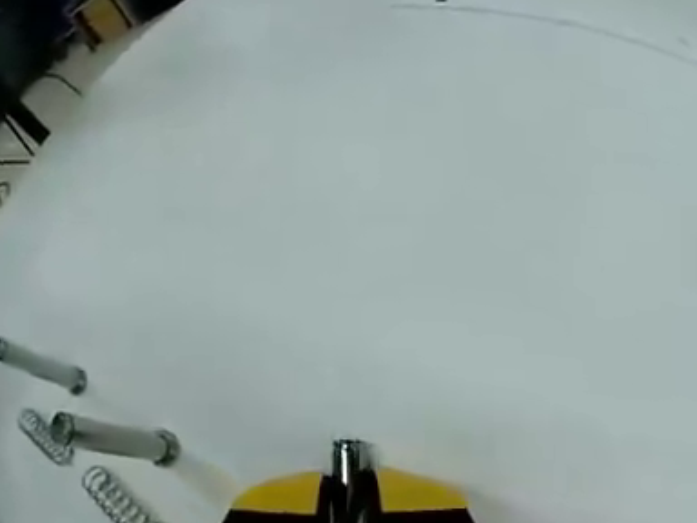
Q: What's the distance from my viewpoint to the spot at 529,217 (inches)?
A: 6.0in.
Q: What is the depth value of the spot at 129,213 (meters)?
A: 0.232m.
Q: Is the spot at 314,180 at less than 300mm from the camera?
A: Yes.
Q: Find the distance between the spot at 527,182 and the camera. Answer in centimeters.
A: 16.2cm.
